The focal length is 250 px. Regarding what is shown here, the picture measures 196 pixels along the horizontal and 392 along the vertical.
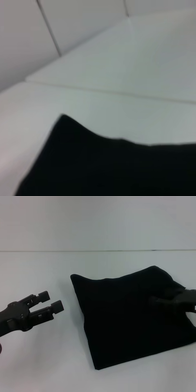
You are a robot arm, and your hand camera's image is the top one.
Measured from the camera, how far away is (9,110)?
2.044 ft

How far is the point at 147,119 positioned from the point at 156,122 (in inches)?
0.74

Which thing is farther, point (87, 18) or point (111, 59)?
point (87, 18)

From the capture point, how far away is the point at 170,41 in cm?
68.3

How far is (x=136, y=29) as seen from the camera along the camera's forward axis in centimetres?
90.7

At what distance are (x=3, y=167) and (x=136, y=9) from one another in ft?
2.857

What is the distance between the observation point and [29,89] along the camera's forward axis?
27.89 inches

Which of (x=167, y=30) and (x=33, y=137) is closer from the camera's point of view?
(x=33, y=137)

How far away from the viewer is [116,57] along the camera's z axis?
2.330 ft

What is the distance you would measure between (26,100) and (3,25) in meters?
0.310

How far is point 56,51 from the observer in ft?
3.070

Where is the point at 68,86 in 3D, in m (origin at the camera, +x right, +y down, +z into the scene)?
(-0.075, -0.031, 0.639)

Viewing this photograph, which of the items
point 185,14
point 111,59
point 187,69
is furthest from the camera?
point 185,14

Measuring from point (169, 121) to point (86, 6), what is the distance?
728 mm

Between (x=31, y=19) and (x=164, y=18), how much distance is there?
1.550ft

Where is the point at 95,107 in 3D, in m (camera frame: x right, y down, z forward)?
(-0.005, 0.020, 0.491)

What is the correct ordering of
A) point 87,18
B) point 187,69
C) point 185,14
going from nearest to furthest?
point 187,69 < point 185,14 < point 87,18

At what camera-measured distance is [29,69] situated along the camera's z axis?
890 mm

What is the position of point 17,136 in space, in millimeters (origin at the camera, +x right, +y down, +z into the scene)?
(-156, 75, 493)

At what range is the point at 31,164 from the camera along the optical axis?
389mm

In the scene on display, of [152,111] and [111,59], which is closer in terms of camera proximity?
[152,111]

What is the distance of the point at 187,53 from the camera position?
575 mm

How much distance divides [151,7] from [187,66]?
0.570 meters
